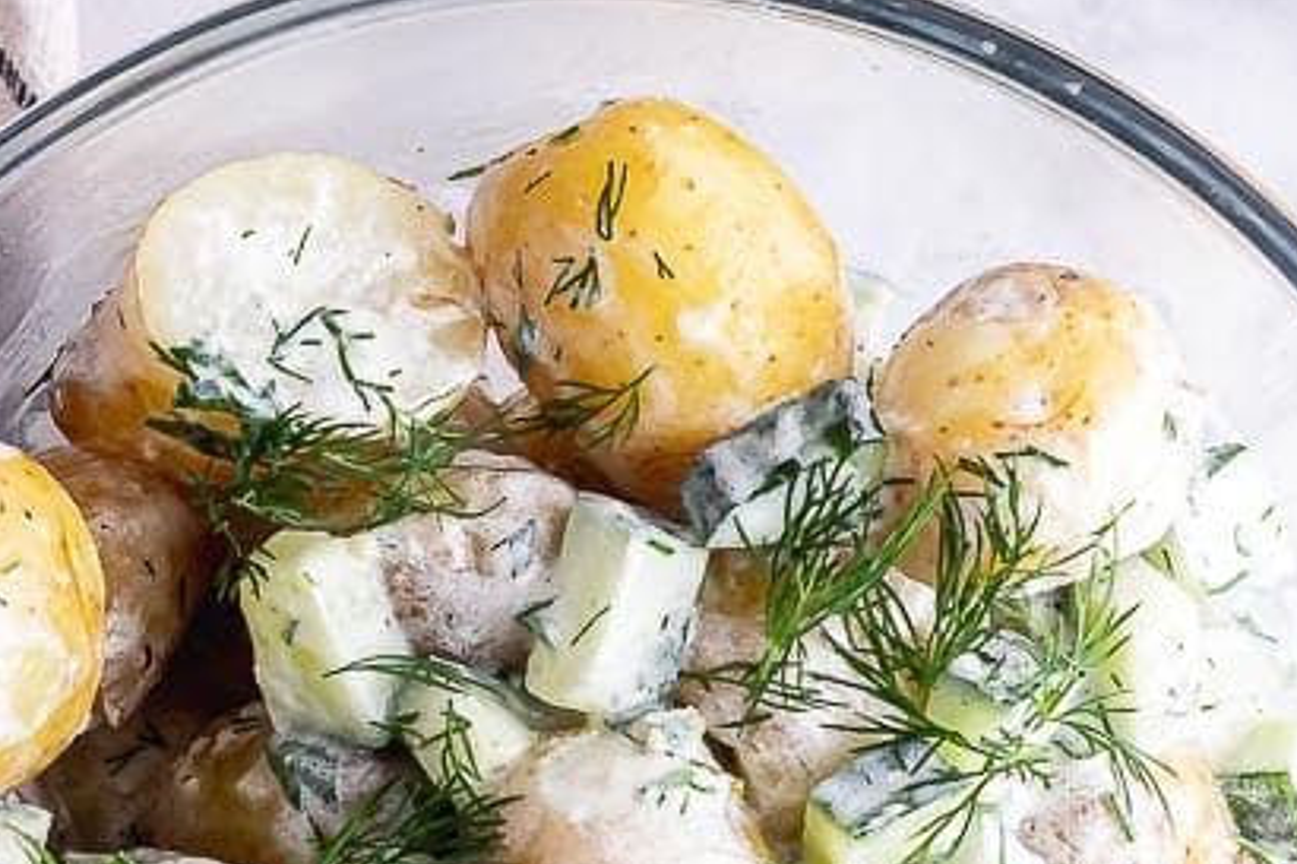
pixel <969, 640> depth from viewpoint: 48.8 centimetres.
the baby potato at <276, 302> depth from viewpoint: 49.6 centimetres.
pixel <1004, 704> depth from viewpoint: 49.1 centimetres.
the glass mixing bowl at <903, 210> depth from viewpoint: 56.8 centimetres.
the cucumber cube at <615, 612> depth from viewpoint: 48.1 centimetres.
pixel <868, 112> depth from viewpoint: 56.0 centimetres.
